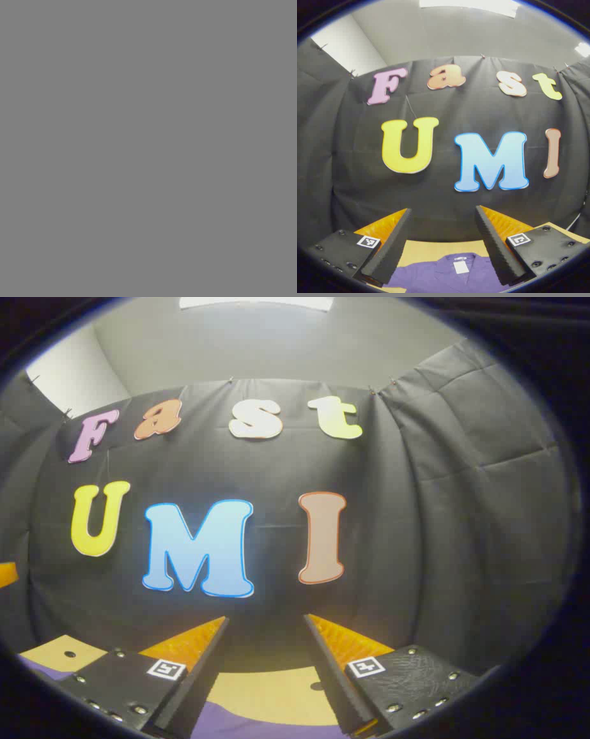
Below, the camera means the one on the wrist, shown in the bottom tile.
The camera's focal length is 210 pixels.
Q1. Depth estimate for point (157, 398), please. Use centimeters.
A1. 78.6 centimeters

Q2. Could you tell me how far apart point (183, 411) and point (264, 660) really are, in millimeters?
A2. 1195 millimeters

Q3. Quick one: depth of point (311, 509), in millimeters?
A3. 662 millimeters

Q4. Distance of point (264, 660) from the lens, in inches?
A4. 21.1 inches

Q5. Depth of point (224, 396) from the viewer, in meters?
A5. 0.816 meters

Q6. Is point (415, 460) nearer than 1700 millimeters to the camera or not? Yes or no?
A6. yes

